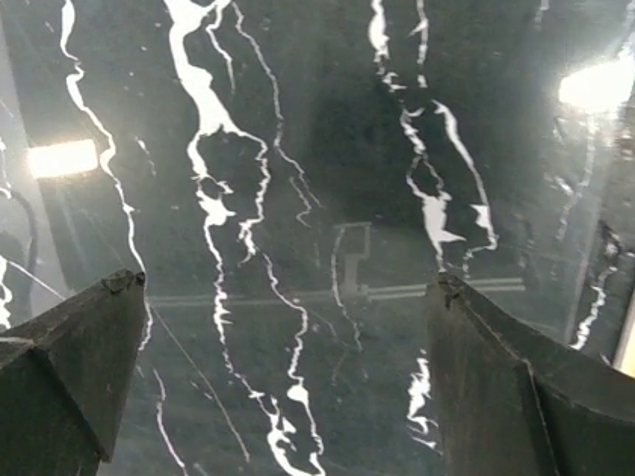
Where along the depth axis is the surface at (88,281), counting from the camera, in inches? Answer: Approx. 8.6 in
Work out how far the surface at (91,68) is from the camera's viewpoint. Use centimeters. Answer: Approx. 18.5 cm
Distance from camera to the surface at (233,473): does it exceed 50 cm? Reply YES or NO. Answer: NO
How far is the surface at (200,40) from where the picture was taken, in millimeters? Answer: Approx. 174 mm
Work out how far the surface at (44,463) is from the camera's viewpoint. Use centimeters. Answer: Approx. 9.6 cm
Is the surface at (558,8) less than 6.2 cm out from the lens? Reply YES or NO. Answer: NO
